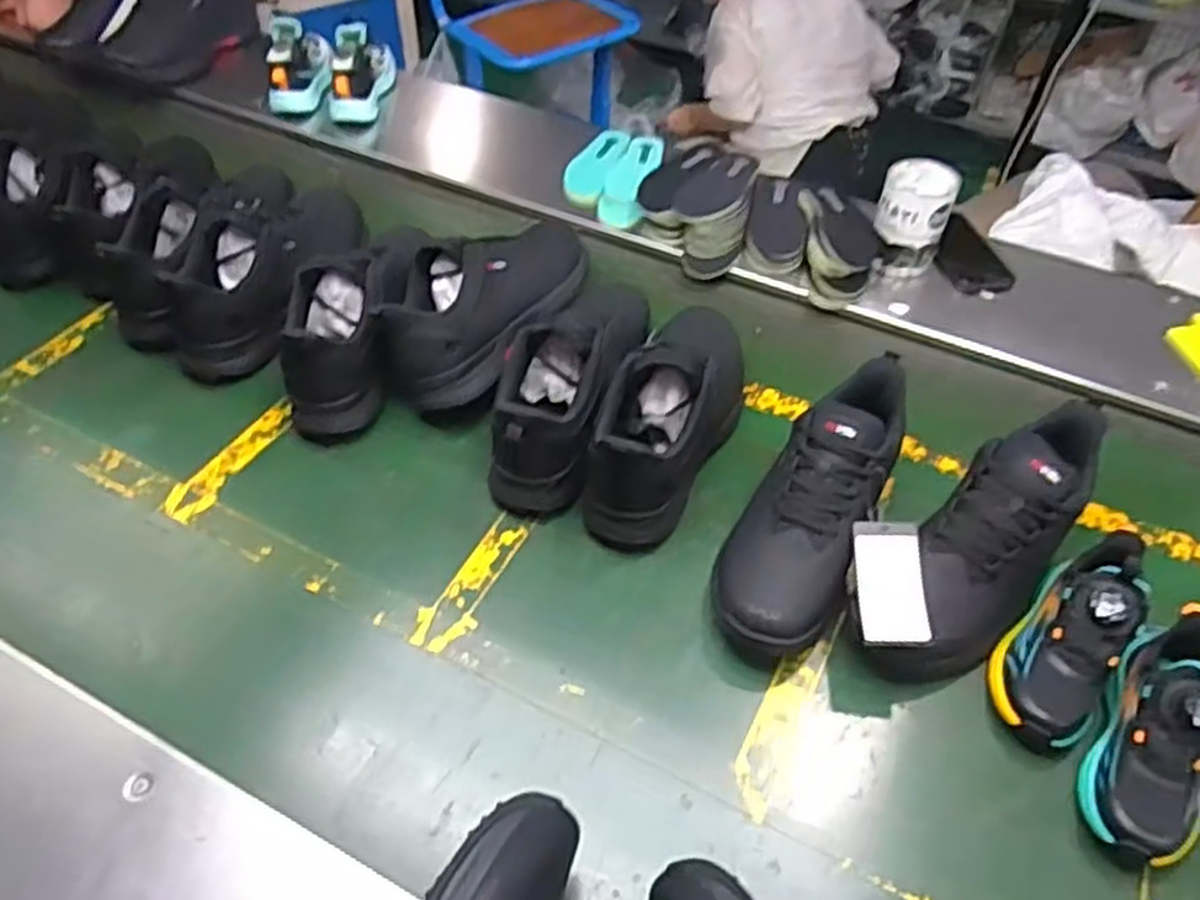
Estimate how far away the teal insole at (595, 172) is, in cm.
125.3
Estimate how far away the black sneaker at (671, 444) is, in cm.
86.7
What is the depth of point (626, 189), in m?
1.20
